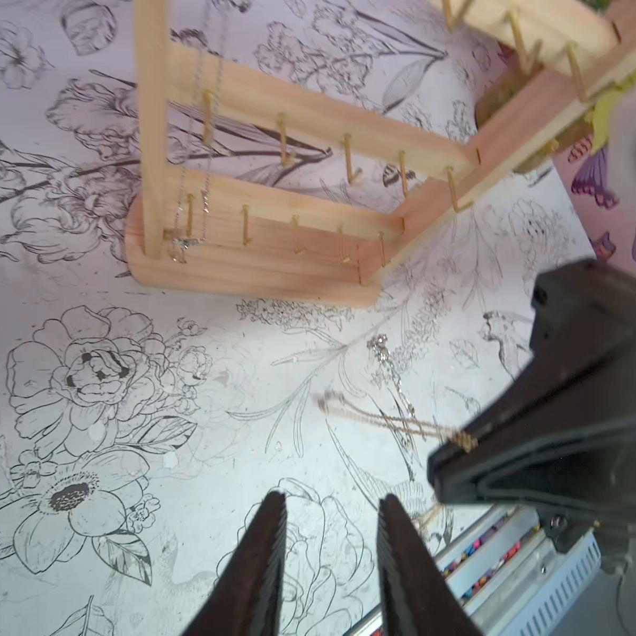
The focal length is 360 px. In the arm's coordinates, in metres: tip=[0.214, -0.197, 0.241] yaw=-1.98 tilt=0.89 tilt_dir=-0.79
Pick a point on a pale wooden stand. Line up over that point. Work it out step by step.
Pale wooden stand: pixel (320, 257)
Going straight down, the gripper lands at: (216, 469)
Gap right in the image ≈ 0.082 m
Gap up in the image ≈ 0.193 m
Image right, in the arm's axes = (cos(yaw), sin(yaw)) = (cos(-1.98), sin(-1.98)) = (-0.398, -0.917)
Image up, in the arm's axes = (-sin(yaw), cos(yaw)) = (0.917, -0.398)
Move = gap right · image right + gap up · image up = 0.082 · (-0.398, -0.917) + 0.193 · (0.917, -0.398) = (0.144, -0.152) m
Target = tip + move = (0.214, -0.197) + (0.144, -0.152) = (0.358, -0.349) m
Length of the move = √(0.144² + (-0.152)²) = 0.209 m
Lined up to begin with (within 0.02 m)? 0.209 ≥ 0.02, so no
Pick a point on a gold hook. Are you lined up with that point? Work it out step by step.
Gold hook: pixel (458, 208)
Going straight down, the gripper lands at: (216, 469)
Gap right in the image ≈ 0.135 m
Gap up in the image ≈ 0.174 m
Image right, in the arm's axes = (cos(yaw), sin(yaw)) = (cos(-1.98), sin(-1.98)) = (-0.398, -0.917)
Image up, in the arm's axes = (-sin(yaw), cos(yaw)) = (0.917, -0.398)
Move = gap right · image right + gap up · image up = 0.135 · (-0.398, -0.917) + 0.174 · (0.917, -0.398) = (0.106, -0.193) m
Target = tip + move = (0.214, -0.197) + (0.106, -0.193) = (0.320, -0.390) m
Length of the move = √(0.106² + (-0.193)²) = 0.220 m
Lined up (within 0.02 m)? 0.220 ≥ 0.02, so no
